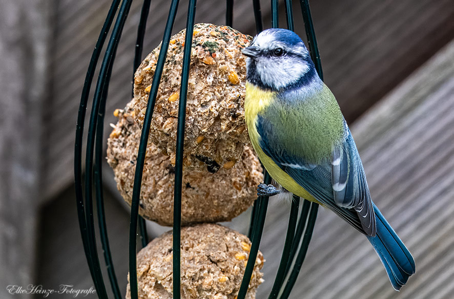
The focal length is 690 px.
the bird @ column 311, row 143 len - 0.110 m.
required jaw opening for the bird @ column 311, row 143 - 0.041 m.
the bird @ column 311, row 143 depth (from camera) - 0.262 m.
